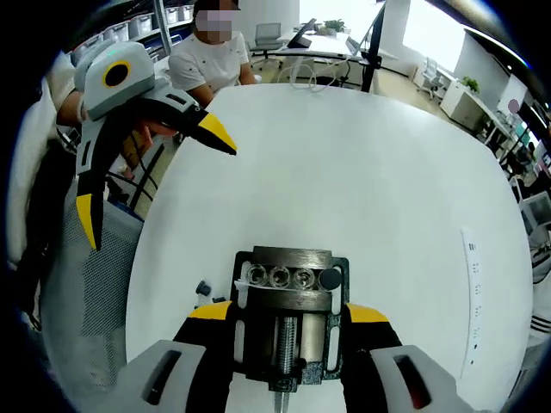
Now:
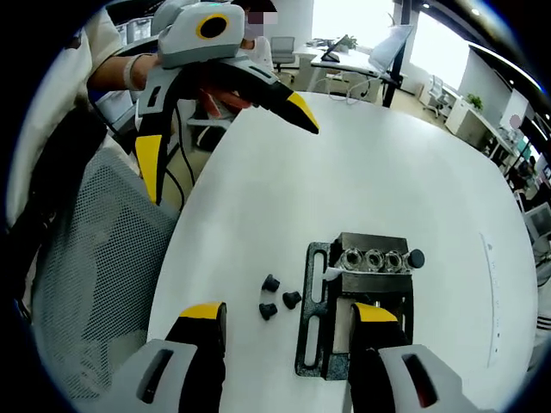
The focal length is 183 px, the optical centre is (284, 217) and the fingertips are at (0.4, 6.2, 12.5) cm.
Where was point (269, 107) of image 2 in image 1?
[189, 134]
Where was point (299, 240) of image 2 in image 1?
[230, 249]
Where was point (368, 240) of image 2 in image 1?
[280, 255]
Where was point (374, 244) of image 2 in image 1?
[286, 259]
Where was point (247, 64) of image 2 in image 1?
[165, 92]
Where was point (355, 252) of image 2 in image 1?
[259, 268]
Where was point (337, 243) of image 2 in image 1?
[252, 255]
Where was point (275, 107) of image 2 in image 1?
[193, 133]
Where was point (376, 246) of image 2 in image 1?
[288, 261]
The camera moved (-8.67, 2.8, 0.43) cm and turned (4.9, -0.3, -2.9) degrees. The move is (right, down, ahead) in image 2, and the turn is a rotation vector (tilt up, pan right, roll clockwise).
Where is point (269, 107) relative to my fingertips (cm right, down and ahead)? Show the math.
In image 1: (189, 134)
Lens distortion: too large to triangulate
Depth ≈ 16.2 cm
Right of the camera ≈ -1.5 cm
Down from the camera ≈ -11.2 cm
From the fingertips = (right, down, depth) − fingertips = (-1.5, -11.2, 16.2) − (0.4, 6.2, 12.5) = (-1.9, -17.4, 3.7) cm
Between the fingers? no
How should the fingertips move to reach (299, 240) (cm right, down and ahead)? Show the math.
In image 1: (230, 249)
Lens distortion: small
Corrected for the turn = (230, 249) rotated by (-4.9, 0.3, 2.9) degrees = (228, 263)
Shift in x = 228 − 299 = -71 px
Pixels from centre = 228 − 284 = -56 px
Depth = (focal length × move right − pixels from centre × move ahead) ÷ shift = (183 × (-8.67) − (-56) × 0.43) ÷ (-71) = (-1586.61 − (-24.08)) ÷ (-71) = -1562.53 ÷ (-71) = 22.0 cm
Right of the camera = (x − centre x) × depth ÷ focal length = (299 − 284) × 22.0 ÷ 183 = 1.8 cm
Down from the camera = (y − centre y) × depth ÷ focal length = (240 − 217) × 22.0 ÷ 183 = 2.8 cm
From the fingertips = (right, down, depth) − fingertips = (1.8, 2.8, 22.0) − (0.4, 6.2, 12.5) = (1.4, -3.4, 9.5) cm
Between the fingers? no
